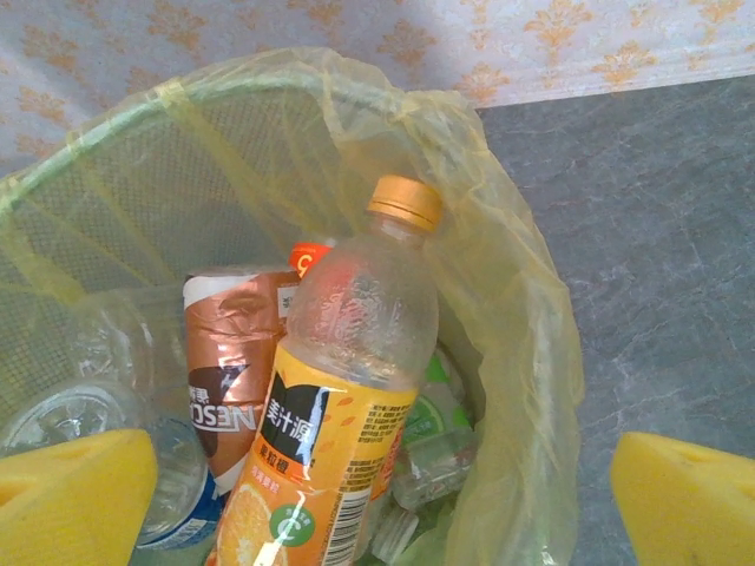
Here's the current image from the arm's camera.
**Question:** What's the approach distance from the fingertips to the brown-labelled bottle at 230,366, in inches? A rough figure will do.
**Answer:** 4 in forward.

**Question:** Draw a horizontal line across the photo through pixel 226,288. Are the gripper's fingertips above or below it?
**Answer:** The gripper's fingertips appear below pixel 226,288 in the photo.

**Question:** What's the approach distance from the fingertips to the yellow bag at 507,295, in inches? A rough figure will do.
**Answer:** 3 in forward.

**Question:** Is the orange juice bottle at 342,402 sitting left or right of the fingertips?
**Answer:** That's left.

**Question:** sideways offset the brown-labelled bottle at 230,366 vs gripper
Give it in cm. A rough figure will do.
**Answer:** Probably 7 cm left.

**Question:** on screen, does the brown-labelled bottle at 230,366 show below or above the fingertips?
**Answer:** In the image, the brown-labelled bottle at 230,366 is above the fingertips.

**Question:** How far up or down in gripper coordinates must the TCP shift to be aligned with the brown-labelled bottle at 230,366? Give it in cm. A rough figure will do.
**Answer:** Move the gripper 6 cm down.

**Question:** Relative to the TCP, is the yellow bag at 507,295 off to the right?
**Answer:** yes

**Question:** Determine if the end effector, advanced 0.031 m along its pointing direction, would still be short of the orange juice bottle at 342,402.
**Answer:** yes

